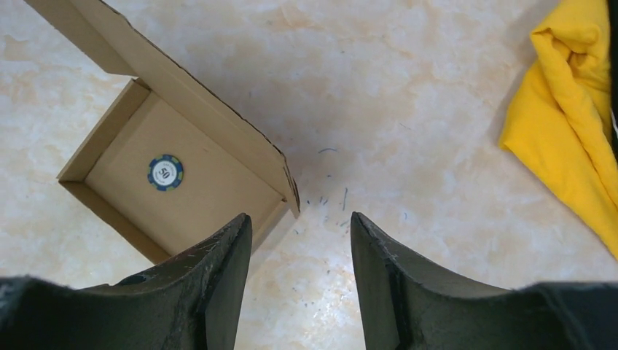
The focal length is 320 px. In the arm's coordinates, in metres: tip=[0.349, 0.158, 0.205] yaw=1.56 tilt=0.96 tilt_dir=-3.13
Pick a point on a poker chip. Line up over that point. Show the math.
Poker chip: at (166, 173)
Where the gripper would land: (308, 211)
Offset right in the picture: about -0.156 m
Offset up in the picture: about 0.040 m
Picture right, in the arm's axes = (cos(yaw), sin(yaw)) = (cos(1.56), sin(1.56)) = (0.011, 1.000)
Picture up, in the arm's axes = (-sin(yaw), cos(yaw)) = (-1.000, 0.011)
Move = offset right * picture right + offset up * picture up = -0.156 * (0.011, 1.000) + 0.040 * (-1.000, 0.011) = (-0.042, -0.156) m
Goal = tip + move = (0.349, 0.158) + (-0.042, -0.156) = (0.307, 0.002) m
Distance to move = sqrt((-0.042)^2 + (-0.156)^2) = 0.162 m
Lined up before moving (within 0.02 m)? 0.162 >= 0.02, so no
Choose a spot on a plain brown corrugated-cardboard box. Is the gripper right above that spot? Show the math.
Plain brown corrugated-cardboard box: at (166, 118)
Where the gripper would land: (308, 211)
Offset right in the picture: about -0.158 m
Offset up in the picture: about 0.101 m
Picture right, in the arm's axes = (cos(yaw), sin(yaw)) = (cos(1.56), sin(1.56)) = (0.011, 1.000)
Picture up, in the arm's axes = (-sin(yaw), cos(yaw)) = (-1.000, 0.011)
Move = offset right * picture right + offset up * picture up = -0.158 * (0.011, 1.000) + 0.101 * (-1.000, 0.011) = (-0.103, -0.157) m
Goal = tip + move = (0.349, 0.158) + (-0.103, -0.157) = (0.246, 0.001) m
Distance to move = sqrt((-0.103)^2 + (-0.157)^2) = 0.188 m
Lined up (within 0.02 m)? 0.188 >= 0.02, so no
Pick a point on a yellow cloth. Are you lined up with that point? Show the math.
Yellow cloth: at (557, 133)
Where the gripper would land: (308, 211)
Offset right in the picture: about 0.237 m
Offset up in the picture: about 0.076 m
Picture right, in the arm's axes = (cos(yaw), sin(yaw)) = (cos(1.56), sin(1.56)) = (0.011, 1.000)
Picture up, in the arm's axes = (-sin(yaw), cos(yaw)) = (-1.000, 0.011)
Move = offset right * picture right + offset up * picture up = 0.237 * (0.011, 1.000) + 0.076 * (-1.000, 0.011) = (-0.073, 0.238) m
Goal = tip + move = (0.349, 0.158) + (-0.073, 0.238) = (0.276, 0.396) m
Distance to move = sqrt((-0.073)^2 + 0.238^2) = 0.249 m
Lined up (within 0.02 m)? 0.249 >= 0.02, so no
